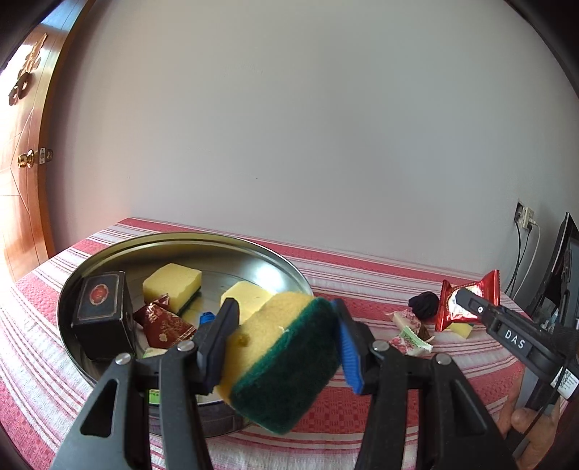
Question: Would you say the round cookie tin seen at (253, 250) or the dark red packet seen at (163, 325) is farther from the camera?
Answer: the round cookie tin

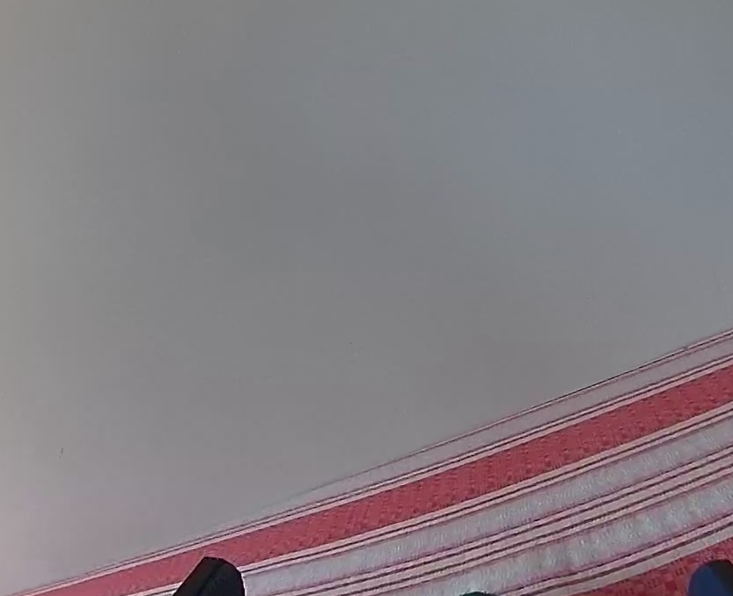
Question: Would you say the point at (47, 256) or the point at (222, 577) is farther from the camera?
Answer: the point at (47, 256)

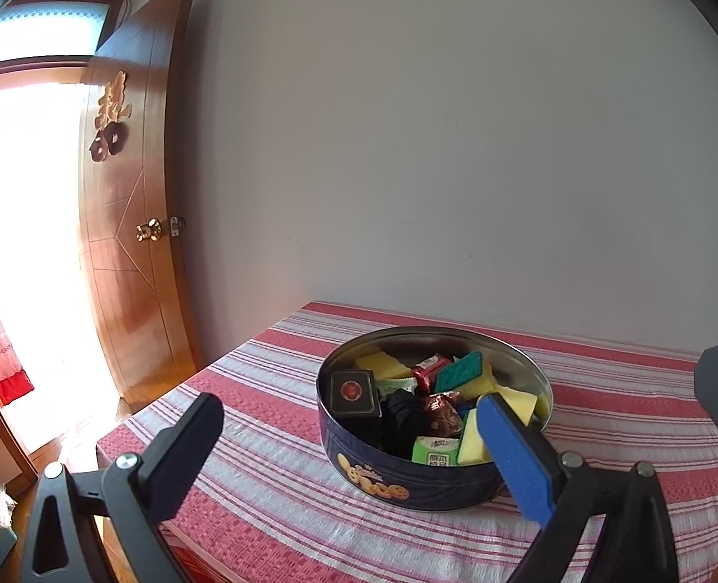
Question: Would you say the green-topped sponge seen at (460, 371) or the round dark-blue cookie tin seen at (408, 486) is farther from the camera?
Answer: the green-topped sponge

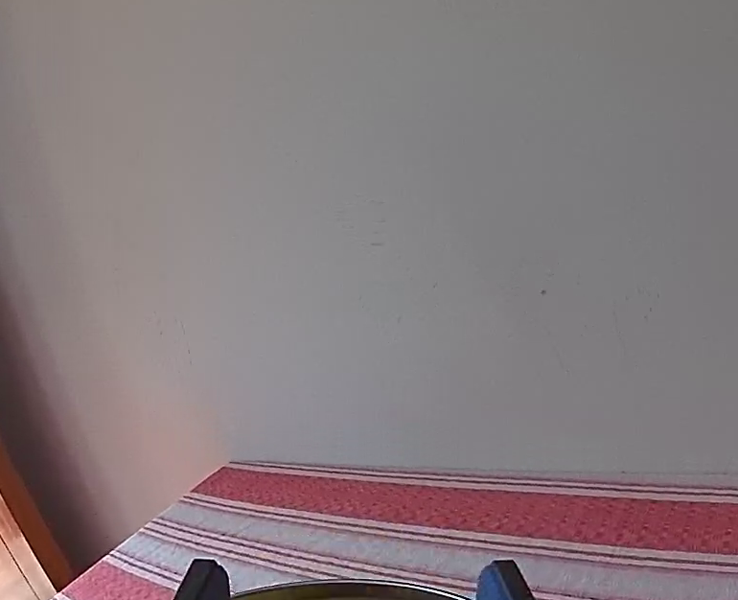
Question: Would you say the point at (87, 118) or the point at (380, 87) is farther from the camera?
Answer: the point at (87, 118)

